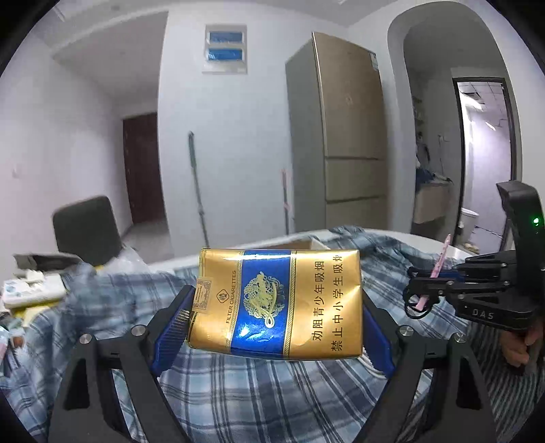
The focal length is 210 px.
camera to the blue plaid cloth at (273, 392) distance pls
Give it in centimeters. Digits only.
16.6

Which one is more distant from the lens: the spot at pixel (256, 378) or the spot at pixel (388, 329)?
spot at pixel (256, 378)

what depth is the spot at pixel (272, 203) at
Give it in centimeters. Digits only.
156.5

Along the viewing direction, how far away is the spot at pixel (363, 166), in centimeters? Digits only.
115.8

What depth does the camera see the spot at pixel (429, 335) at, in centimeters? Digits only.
19.9

